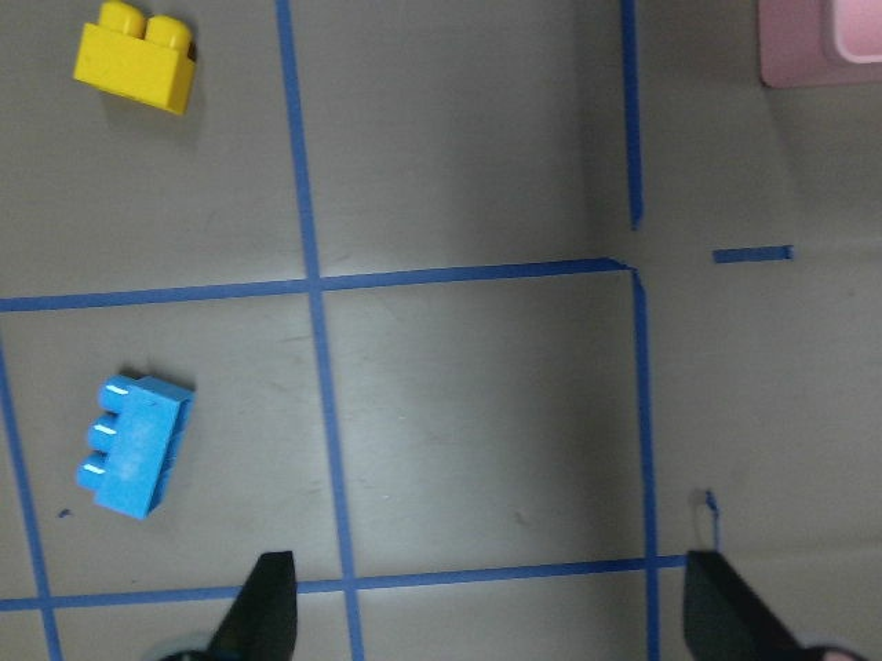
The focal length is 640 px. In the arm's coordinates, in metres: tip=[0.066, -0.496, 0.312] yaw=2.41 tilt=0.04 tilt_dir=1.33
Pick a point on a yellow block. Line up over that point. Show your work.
Yellow block: pixel (139, 65)
Going straight down, the gripper lands at: (452, 348)
Error right in the image ≈ -0.205 m
Error up in the image ≈ 0.196 m
Image right, in the arm's axes = (cos(yaw), sin(yaw)) = (cos(2.41), sin(2.41)) = (-0.744, 0.668)
Image up, in the arm's axes = (-sin(yaw), cos(yaw)) = (-0.668, -0.744)
Move = error right × image right + error up × image up = -0.205 × (-0.744, 0.668) + 0.196 × (-0.668, -0.744) = (0.022, -0.283) m
Goal = tip + move = (0.066, -0.496) + (0.022, -0.283) = (0.088, -0.779) m
Length of the move = √(0.022² + (-0.283)²) = 0.284 m
Lined up to begin with (within 0.02 m)? 0.284 ≥ 0.02, so no
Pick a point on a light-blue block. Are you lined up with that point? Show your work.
Light-blue block: pixel (135, 437)
Going straight down, the gripper lands at: (452, 348)
Error right in the image ≈ -0.226 m
Error up in the image ≈ -0.057 m
Image right, in the arm's axes = (cos(yaw), sin(yaw)) = (cos(2.41), sin(2.41)) = (-0.744, 0.668)
Image up, in the arm's axes = (-sin(yaw), cos(yaw)) = (-0.668, -0.744)
Move = error right × image right + error up × image up = -0.226 × (-0.744, 0.668) + (-0.057) × (-0.668, -0.744) = (0.206, -0.109) m
Goal = tip + move = (0.066, -0.496) + (0.206, -0.109) = (0.272, -0.605) m
Length of the move = √(0.206² + (-0.109)²) = 0.233 m
Lined up (within 0.02 m)? 0.233 ≥ 0.02, so no
